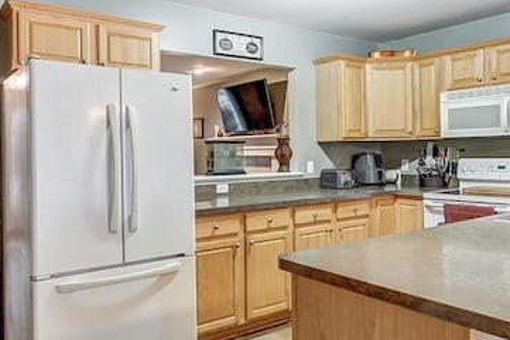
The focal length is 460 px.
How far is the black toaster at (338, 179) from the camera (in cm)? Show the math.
Endpoints: (319, 179), (356, 179)
True size: about 33.0 cm
Apparent size = 356 - 319 = 37 px
Depth = focal length * true size / apparent size = 460 * 33.0 / 37 = 410.3 cm
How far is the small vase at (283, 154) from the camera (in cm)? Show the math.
Endpoints: (283, 137), (283, 172)
True size: about 32.3 cm
Apparent size = 172 - 137 = 35 px
Depth = focal length * true size / apparent size = 460 * 32.3 / 35 = 424.5 cm
